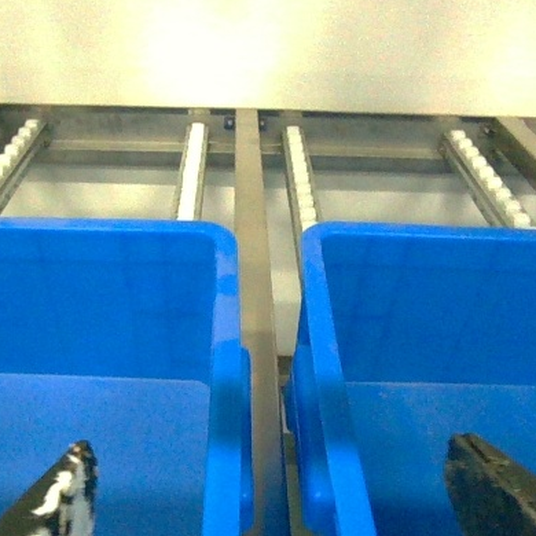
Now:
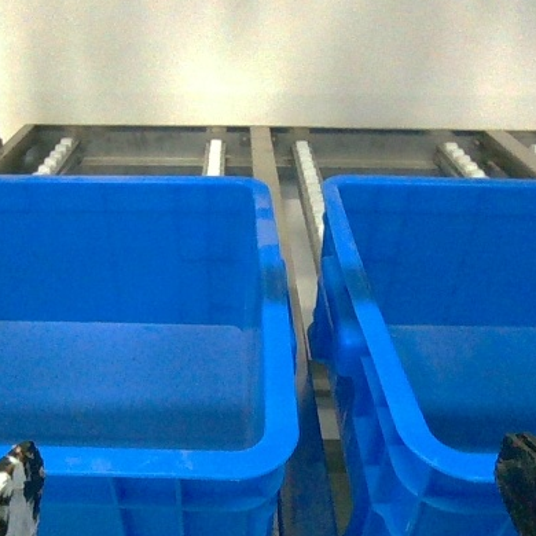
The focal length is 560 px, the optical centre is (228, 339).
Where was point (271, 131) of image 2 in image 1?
[259, 114]
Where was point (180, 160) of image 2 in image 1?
[158, 144]
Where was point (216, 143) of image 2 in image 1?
[198, 127]
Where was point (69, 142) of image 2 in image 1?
[35, 124]
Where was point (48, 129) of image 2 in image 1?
[11, 109]
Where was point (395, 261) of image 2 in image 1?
[387, 318]
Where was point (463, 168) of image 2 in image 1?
[471, 162]
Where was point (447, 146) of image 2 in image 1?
[453, 135]
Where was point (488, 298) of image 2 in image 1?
[494, 356]
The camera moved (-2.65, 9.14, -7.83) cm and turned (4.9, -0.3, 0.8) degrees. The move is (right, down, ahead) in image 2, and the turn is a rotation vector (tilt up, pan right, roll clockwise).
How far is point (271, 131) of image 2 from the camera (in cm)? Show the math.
Same point in image 1: (259, 114)
Lens distortion: small
Without the rotation = (259, 114) rotated by (-4.9, 0.3, -0.8) degrees = (258, 167)
Disparity in y = 167 − 131 = 36 px
Pixels from centre = 167 − 339 = -172 px
Depth = (focal length × move down − pixels from centre × move ahead) ÷ disparity = (560 × 9.14 − (-172) × (-7.83)) ÷ 36 = (5118.4 − 1346.76) ÷ 36 = 3771.64 ÷ 36 = 104.8 cm
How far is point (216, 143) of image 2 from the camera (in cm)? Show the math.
Same point in image 1: (198, 127)
Lens distortion: small
Without the rotation = (198, 127) rotated by (-4.9, 0.3, -0.8) degrees = (199, 181)
Disparity in y = 181 − 143 = 38 px
Pixels from centre = 181 − 339 = -158 px
Depth = (focal length × move down − pixels from centre × move ahead) ÷ disparity = (560 × 9.14 − (-158) × (-7.83)) ÷ 38 = (5118.4 − 1237.14) ÷ 38 = 3881.26 ÷ 38 = 102.1 cm
